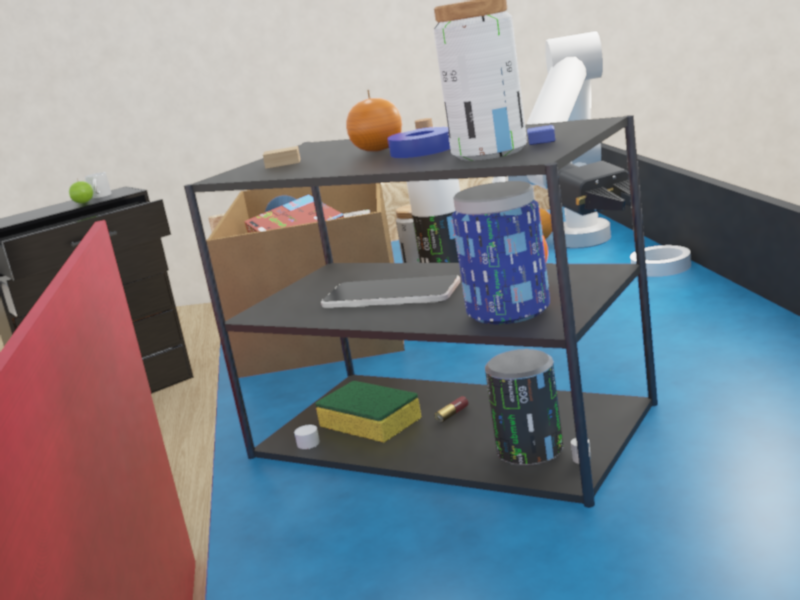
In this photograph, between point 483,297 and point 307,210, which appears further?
point 307,210

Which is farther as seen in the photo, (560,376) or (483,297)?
(560,376)

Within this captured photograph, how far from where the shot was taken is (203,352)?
3699 millimetres

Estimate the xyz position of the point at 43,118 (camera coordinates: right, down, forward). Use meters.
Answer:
(-1.605, -0.817, 4.186)

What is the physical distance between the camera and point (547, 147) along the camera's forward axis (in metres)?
0.91

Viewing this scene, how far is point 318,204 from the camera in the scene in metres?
1.26

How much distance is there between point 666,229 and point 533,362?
800mm

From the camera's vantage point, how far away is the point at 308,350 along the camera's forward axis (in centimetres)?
141.9

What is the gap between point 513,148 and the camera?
89.9 cm

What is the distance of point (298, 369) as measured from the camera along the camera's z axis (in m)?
1.42

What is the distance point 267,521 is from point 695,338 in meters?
0.65

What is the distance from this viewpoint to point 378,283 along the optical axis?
1.13m

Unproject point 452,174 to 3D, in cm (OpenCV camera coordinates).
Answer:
(5.0, -11.9, 88.1)

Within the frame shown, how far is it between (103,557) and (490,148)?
914 millimetres

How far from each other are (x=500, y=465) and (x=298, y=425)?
1.002 ft

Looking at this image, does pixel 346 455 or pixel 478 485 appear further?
pixel 346 455

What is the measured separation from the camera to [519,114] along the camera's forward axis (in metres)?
0.90
